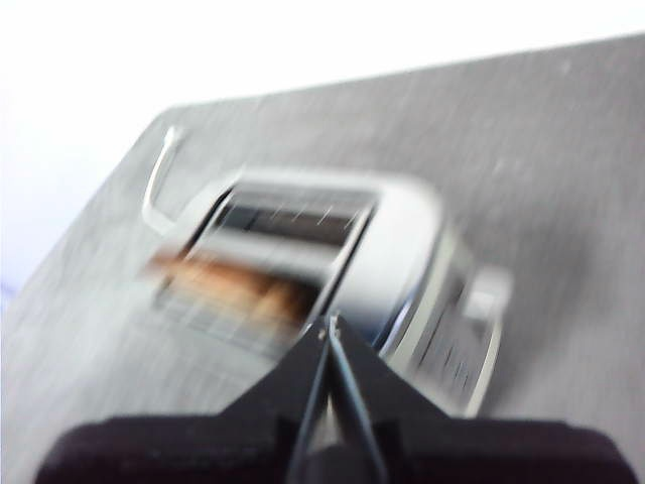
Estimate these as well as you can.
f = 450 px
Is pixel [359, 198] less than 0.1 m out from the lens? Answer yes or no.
no

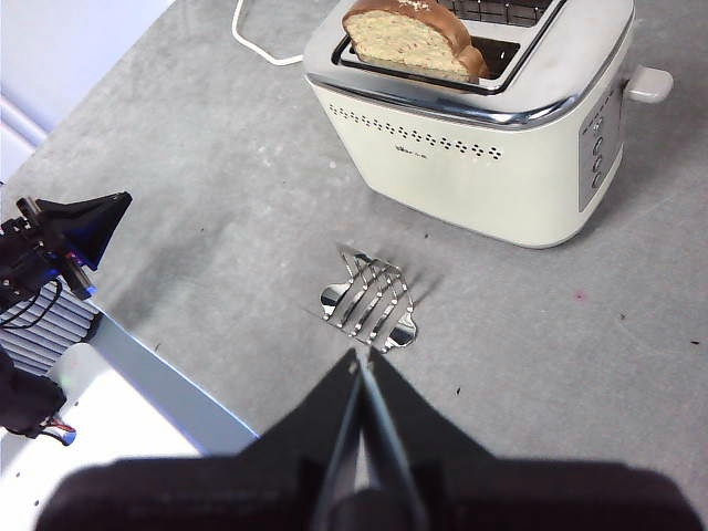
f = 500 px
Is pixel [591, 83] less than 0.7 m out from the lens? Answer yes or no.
yes

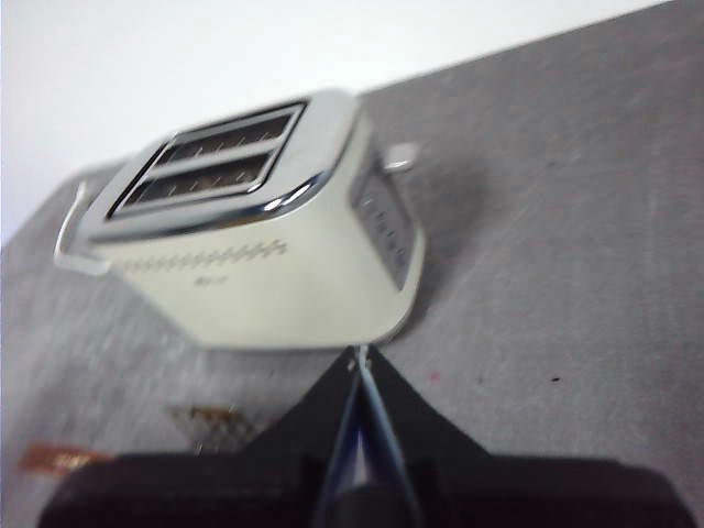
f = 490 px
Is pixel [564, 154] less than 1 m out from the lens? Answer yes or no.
yes

